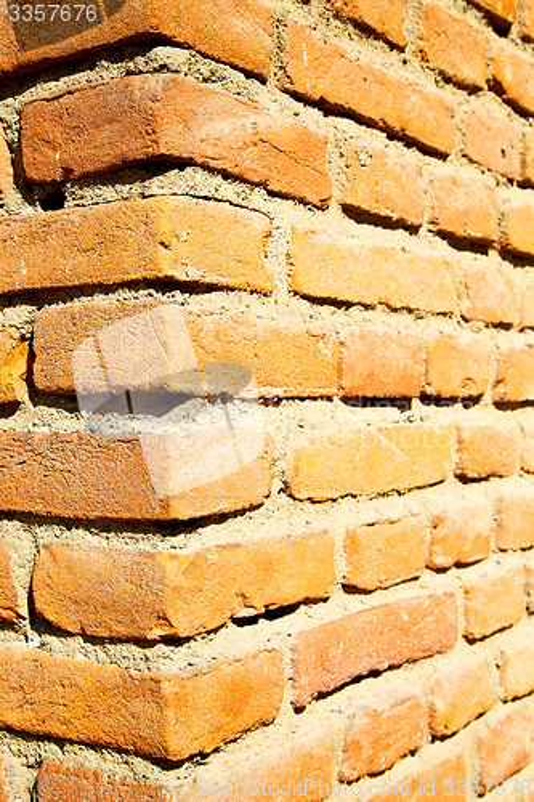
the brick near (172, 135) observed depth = 75.4 cm
